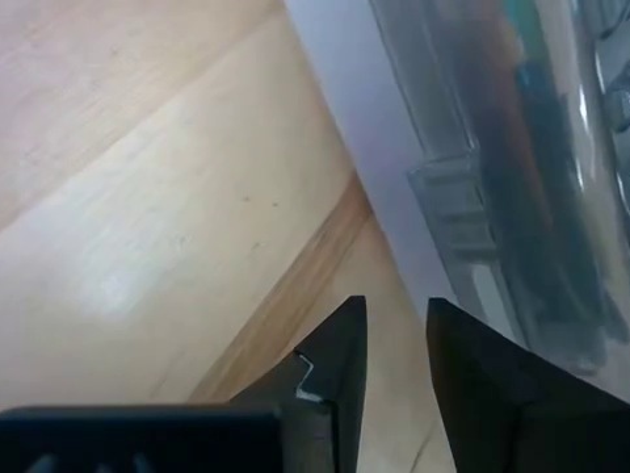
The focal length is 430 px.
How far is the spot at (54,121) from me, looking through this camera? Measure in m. 0.072 metres.
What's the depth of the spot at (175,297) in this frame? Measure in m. 0.085 metres.
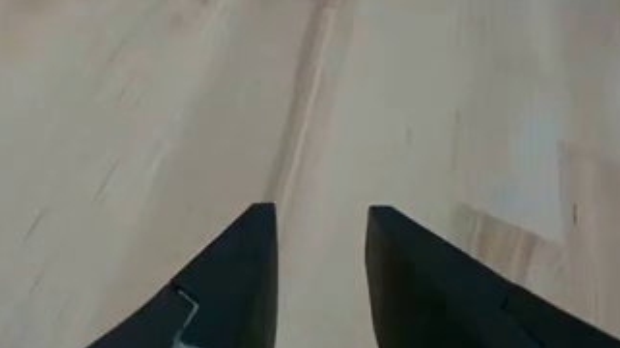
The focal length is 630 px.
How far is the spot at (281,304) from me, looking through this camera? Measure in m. 0.164 metres.
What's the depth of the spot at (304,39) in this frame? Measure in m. 0.219 metres.
